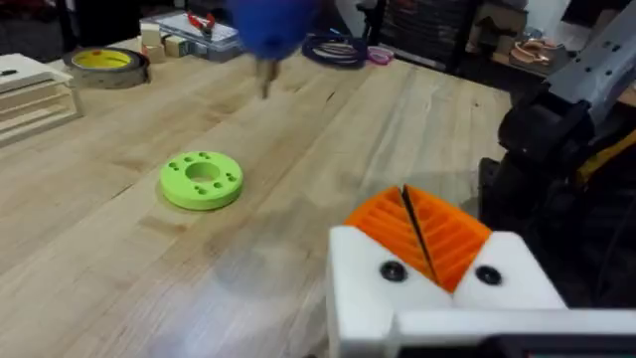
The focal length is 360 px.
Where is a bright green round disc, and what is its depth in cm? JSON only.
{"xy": [202, 174], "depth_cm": 42.2}
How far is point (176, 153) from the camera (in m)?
0.456
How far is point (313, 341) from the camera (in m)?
0.293
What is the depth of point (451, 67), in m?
1.598
